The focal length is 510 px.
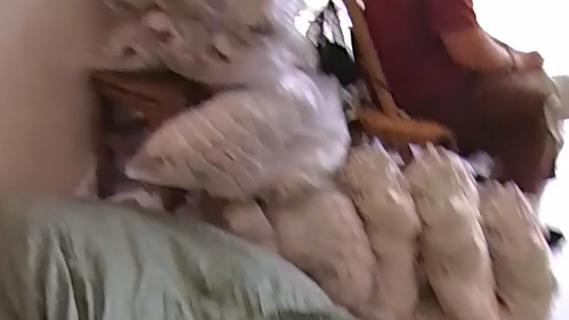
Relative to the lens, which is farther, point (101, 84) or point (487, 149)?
point (487, 149)

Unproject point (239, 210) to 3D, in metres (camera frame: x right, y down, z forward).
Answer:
(-0.104, 0.116, 1.182)

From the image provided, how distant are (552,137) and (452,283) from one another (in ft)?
2.083

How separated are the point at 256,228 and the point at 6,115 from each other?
0.641 meters

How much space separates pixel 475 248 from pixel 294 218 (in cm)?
42.9

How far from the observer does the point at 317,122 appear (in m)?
1.188

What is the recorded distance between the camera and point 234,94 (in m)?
1.090

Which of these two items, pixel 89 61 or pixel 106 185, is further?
pixel 106 185

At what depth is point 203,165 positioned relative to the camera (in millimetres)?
1042

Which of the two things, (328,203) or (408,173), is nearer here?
(328,203)

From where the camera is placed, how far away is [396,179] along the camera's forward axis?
1275 mm

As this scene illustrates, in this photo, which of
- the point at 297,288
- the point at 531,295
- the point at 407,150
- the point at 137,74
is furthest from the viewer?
the point at 407,150

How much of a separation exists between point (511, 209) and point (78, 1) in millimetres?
1141

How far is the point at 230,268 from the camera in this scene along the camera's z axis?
998mm

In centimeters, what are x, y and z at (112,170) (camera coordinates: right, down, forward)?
(-44.2, 2.6, 130.2)

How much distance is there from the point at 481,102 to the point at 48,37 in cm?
123.0

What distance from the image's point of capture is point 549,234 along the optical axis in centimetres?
159.9

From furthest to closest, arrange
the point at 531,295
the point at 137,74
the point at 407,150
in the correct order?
the point at 407,150, the point at 531,295, the point at 137,74

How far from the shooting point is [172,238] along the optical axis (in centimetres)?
101.8

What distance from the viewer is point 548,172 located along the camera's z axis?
162.3 cm

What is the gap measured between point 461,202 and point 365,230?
22.9cm

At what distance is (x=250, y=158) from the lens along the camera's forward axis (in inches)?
43.58

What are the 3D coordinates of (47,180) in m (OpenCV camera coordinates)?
(-0.586, 0.052, 1.253)
